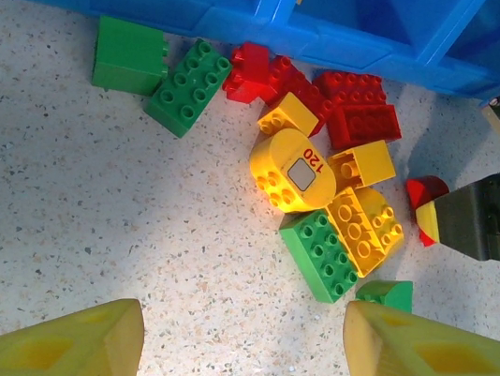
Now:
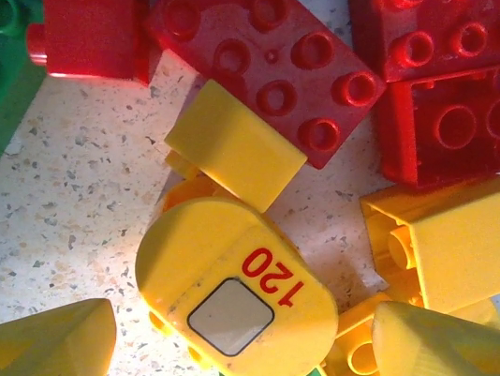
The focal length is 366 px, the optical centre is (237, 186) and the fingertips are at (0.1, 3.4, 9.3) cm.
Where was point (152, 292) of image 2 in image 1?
[275, 160]
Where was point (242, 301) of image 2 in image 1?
[304, 168]
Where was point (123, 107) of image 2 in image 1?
[239, 109]
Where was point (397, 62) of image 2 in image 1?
[336, 99]
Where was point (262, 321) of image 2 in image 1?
[312, 177]
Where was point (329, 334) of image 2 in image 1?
[334, 186]
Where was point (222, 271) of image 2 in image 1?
[297, 155]
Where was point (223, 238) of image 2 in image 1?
[297, 143]
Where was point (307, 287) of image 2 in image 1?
[324, 166]
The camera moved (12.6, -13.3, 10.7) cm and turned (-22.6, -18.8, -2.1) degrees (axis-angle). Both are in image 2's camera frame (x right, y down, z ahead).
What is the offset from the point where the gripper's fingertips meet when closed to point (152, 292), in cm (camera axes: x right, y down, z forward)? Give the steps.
Same point in image 1: (275, 160)
Lens distortion: small
With the camera's turn undone = (275, 160) rotated by (22.6, 18.8, 2.1) degrees = (425, -6)
Disparity in y = -6 - 292 = -298 px
Pixels from centre = -6 - 186 = -192 px
Depth = (focal length · move down - pixels from centre · move ahead) / disparity = (366 · (-13.3) - (-192) · 10.7) / (-298) = (-4867.8 - (-2054.4)) / (-298) = -2813.4 / (-298) = 9.4 cm
Right of the camera = (x - centre x) · depth / focal length = (152 - 237) · 9.4 / 366 = -2.2 cm
Down from the camera = (y - centre y) · depth / focal length = (292 - 186) · 9.4 / 366 = 2.7 cm
Offset = (right, down, depth) - fingertips = (-2.2, 2.7, 9.4) - (0.1, 3.4, 9.3) = (-2.3, -0.7, 0.1) cm
Between the fingers? maybe
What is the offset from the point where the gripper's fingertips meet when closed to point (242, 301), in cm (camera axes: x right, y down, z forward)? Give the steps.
Same point in image 1: (304, 168)
Lens distortion: small
With the camera's turn undone = (304, 168) rotated by (22.6, 18.8, 2.1) degrees = (464, 3)
Disparity in y = 3 - 301 = -298 px
Pixels from centre = 3 - 186 = -183 px
Depth = (focal length · move down - pixels from centre · move ahead) / disparity = (366 · (-13.3) - (-183) · 10.7) / (-298) = (-4867.8 - (-1958.1)) / (-298) = -2909.7 / (-298) = 9.8 cm
Right of the camera = (x - centre x) · depth / focal length = (242 - 237) · 9.8 / 366 = 0.1 cm
Down from the camera = (y - centre y) · depth / focal length = (301 - 186) · 9.8 / 366 = 3.1 cm
Offset = (right, down, depth) - fingertips = (0.1, 3.1, 9.8) - (0.1, 3.4, 9.3) = (0.0, -0.3, 0.5) cm
Between the fingers? maybe
